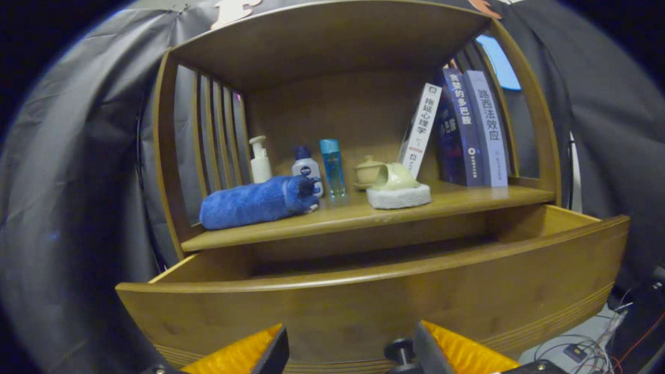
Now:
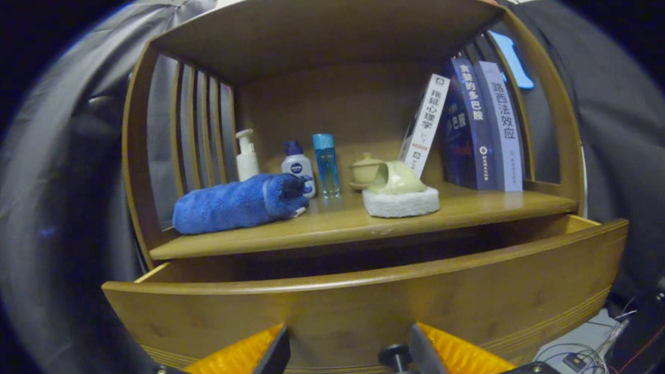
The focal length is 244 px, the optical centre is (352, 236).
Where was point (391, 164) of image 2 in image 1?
[390, 165]
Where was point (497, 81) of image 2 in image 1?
[483, 88]
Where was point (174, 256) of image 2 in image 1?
[202, 248]
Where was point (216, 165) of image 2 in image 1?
[233, 168]
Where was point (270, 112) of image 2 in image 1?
[278, 119]
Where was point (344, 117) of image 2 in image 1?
[347, 123]
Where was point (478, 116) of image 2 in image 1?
[466, 121]
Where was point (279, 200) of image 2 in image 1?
[297, 198]
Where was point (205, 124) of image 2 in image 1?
[222, 131]
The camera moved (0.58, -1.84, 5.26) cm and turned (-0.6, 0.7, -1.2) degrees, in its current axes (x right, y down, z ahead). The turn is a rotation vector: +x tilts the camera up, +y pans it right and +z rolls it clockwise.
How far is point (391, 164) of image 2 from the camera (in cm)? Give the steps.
In image 1: (390, 165)
Lens distortion: too large to triangulate
Depth ≈ 24.6 cm
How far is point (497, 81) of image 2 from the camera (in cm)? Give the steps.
In image 1: (483, 88)
Lens distortion: too large to triangulate
Depth ≈ 24.9 cm
